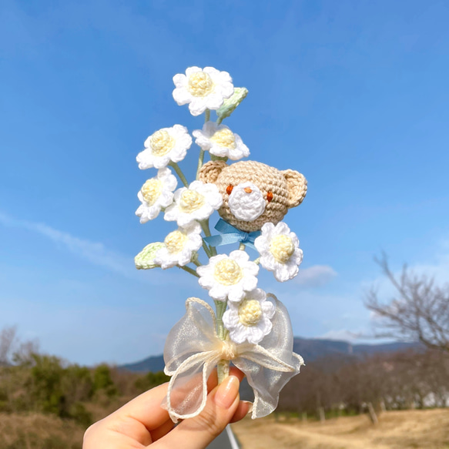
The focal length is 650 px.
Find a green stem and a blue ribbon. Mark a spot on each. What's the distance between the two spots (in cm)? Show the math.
Green stem: pixel (222, 336), depth ~ 35.7 cm
Blue ribbon: pixel (231, 236), depth ~ 35.7 cm
Difference in the image plane ~ 5.5 cm
Depth difference = 35.7 - 35.7 = 0.0 cm
Total distance = sqrt(difference in the image plane**2 + depth difference**2) = sqrt(5.5**2 + 0.0**2) = 5.5 cm
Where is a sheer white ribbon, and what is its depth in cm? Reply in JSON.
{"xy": [209, 350], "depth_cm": 35.7}
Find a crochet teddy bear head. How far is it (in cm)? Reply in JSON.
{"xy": [254, 192], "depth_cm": 34.4}
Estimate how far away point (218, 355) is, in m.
0.355
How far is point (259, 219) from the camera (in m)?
0.355
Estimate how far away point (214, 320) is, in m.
0.357
